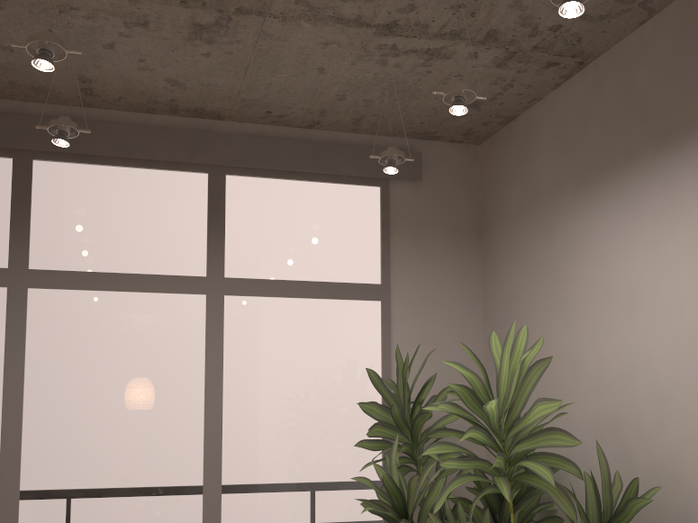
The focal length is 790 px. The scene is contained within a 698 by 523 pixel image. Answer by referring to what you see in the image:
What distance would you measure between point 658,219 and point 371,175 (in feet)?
6.15

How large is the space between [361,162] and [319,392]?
1.37m

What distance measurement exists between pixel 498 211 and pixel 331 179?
100 cm

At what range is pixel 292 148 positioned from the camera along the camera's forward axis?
4.64 metres

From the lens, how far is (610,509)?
2.94 meters

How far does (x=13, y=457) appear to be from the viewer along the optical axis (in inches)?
156

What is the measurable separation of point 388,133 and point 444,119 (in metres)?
0.39

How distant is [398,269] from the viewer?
4.74 meters

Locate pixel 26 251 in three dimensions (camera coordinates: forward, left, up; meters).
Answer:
(4.17, 1.69, 0.05)

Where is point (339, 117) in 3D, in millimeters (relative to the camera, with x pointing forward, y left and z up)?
(4566, 50, 808)

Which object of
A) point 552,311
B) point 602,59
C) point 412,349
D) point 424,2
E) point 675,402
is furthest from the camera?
point 412,349

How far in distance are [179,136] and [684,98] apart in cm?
260

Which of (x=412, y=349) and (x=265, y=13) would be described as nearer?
(x=265, y=13)

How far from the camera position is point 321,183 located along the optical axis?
15.4 feet

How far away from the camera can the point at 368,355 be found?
15.1 feet

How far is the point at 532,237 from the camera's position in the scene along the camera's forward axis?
4312 mm

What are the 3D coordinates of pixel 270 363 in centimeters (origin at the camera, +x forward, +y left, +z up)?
(442, 44, -57)

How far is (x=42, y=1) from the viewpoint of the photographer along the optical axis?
3297 mm

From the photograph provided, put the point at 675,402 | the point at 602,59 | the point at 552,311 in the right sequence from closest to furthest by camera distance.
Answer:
1. the point at 675,402
2. the point at 602,59
3. the point at 552,311

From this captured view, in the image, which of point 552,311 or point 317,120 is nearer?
point 552,311

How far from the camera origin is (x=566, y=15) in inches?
95.9

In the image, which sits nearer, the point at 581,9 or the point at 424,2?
the point at 581,9

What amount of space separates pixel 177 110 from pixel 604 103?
7.35ft
